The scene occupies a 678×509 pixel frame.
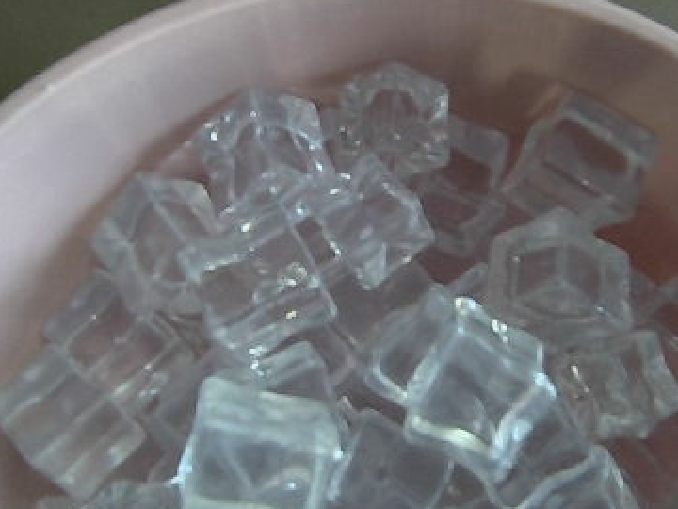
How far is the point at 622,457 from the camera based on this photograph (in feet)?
0.629

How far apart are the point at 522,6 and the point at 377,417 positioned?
0.292 feet

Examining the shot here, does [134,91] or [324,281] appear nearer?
[134,91]

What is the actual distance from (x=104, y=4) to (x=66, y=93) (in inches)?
4.02

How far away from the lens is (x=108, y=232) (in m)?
0.194

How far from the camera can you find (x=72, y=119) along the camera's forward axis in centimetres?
15.2

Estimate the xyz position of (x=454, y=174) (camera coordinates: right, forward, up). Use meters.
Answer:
(0.025, 0.189, 0.018)

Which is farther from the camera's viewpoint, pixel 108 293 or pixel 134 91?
pixel 108 293

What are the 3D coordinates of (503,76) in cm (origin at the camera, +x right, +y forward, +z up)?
(3.4, 17.6, 3.6)

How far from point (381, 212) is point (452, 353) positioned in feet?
0.109

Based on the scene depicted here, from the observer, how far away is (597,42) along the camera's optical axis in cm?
14.8

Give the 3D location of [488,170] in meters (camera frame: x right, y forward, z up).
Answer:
(0.033, 0.189, 0.018)

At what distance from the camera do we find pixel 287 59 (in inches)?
6.66

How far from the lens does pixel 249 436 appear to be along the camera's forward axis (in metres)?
0.180

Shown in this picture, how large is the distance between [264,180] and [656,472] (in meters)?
0.107

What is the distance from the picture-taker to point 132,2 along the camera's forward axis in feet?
0.770

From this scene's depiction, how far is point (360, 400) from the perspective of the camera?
0.186 m

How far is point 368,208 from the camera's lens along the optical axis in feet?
0.605

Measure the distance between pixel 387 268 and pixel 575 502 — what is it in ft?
0.211

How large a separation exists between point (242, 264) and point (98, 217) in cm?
3.5
